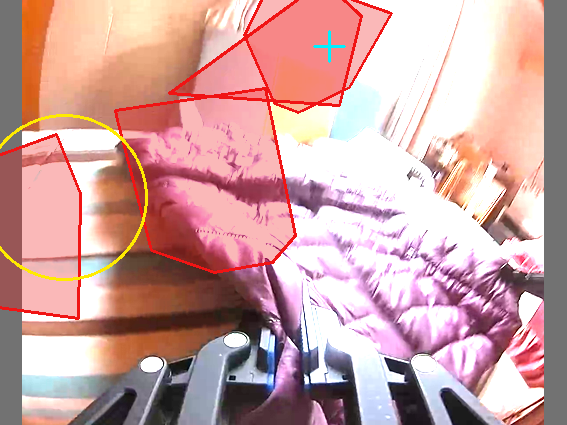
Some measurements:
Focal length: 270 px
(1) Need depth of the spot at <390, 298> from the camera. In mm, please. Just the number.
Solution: 257
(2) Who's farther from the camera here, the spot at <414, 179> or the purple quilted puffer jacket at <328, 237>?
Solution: spot at <414, 179>
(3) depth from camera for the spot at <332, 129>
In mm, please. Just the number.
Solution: 1431
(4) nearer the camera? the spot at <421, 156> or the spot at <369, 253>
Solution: spot at <369, 253>
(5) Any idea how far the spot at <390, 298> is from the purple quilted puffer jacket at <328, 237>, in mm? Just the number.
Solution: 112
